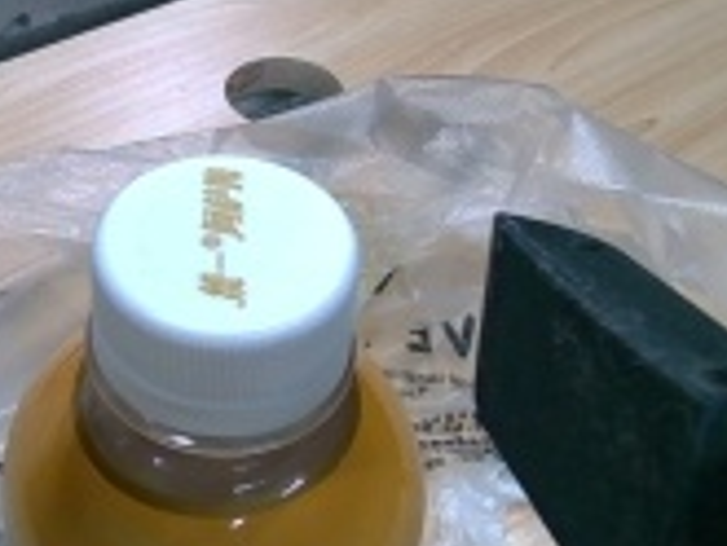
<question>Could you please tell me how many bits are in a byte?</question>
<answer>Eight bits.</answer>
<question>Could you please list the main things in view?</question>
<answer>A capped bottle, a clear plastic bag, a dark block-like object and a wood-grain surface.</answer>
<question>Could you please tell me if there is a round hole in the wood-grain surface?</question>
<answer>Yes, there is.</answer>
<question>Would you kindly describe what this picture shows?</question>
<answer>A bottle of amber-coloured liquid with a pale cap stands beside a dark block-like object, with a crumpled clear plastic bag on a light wood-grain surface.</answer>
<question>How far does the camera sit from the spot at pixel column 605, row 143? Round it.</question>
<answer>about 0.26 metres</answer>
